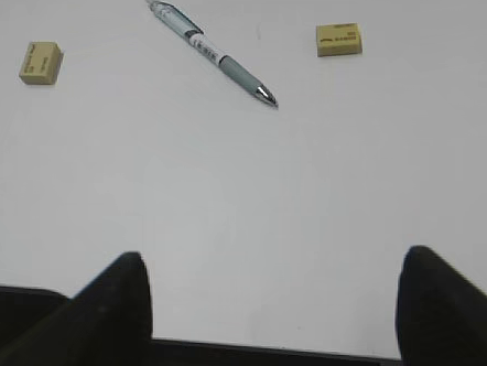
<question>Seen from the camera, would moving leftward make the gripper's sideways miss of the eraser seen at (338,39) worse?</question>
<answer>Yes</answer>
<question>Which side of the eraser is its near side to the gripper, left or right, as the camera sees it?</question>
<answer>Left</answer>
